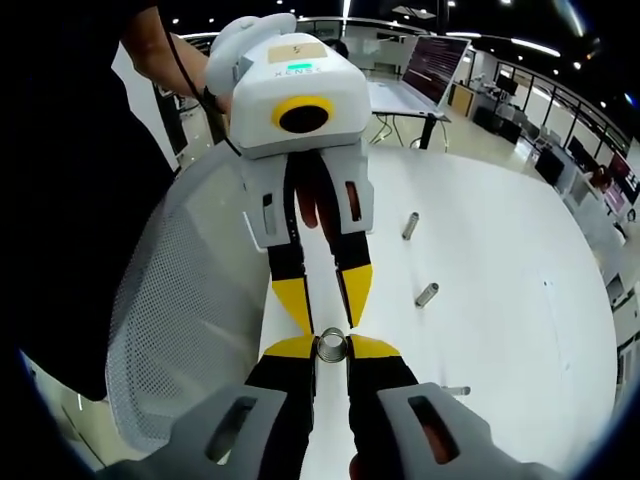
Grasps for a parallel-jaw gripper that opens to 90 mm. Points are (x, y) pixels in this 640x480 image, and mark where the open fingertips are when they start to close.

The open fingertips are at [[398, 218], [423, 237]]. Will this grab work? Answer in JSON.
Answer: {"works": true}

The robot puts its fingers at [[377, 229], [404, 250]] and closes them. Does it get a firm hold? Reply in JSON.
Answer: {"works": false, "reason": "misses"}

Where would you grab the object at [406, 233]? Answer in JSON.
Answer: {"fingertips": [[398, 234], [420, 221]]}

